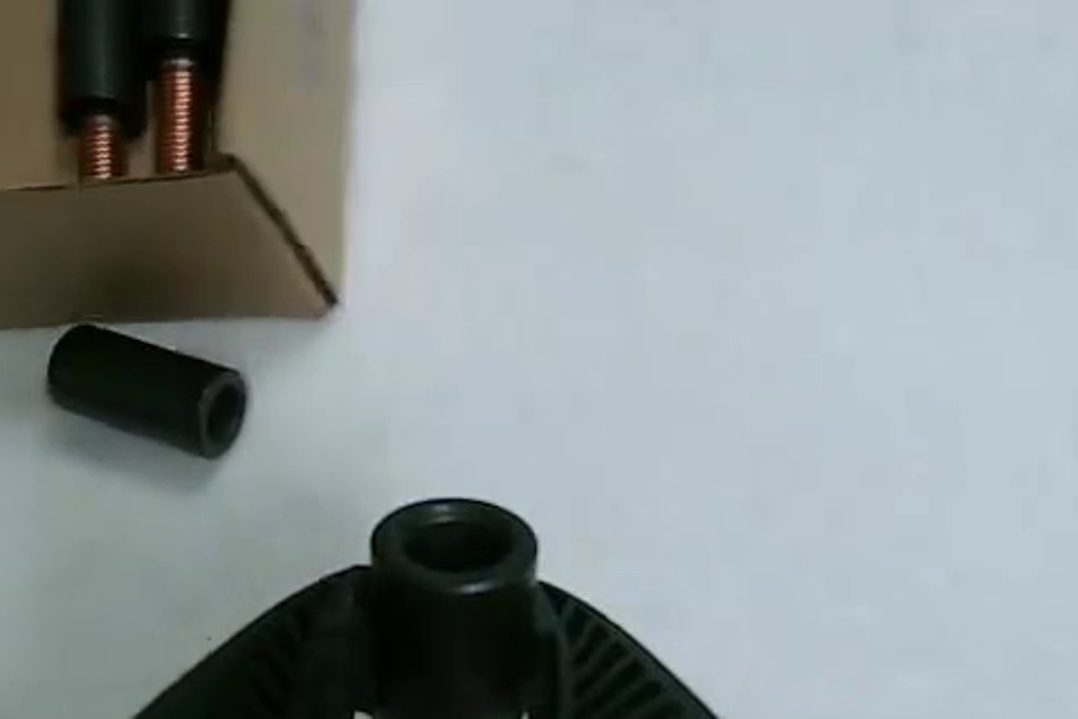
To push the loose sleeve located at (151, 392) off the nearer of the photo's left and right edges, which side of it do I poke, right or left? right
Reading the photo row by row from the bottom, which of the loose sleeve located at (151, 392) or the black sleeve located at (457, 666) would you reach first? the black sleeve
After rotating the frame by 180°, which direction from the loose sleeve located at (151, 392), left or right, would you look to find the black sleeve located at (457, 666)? left
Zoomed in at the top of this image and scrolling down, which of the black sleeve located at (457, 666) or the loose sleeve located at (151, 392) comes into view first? the loose sleeve
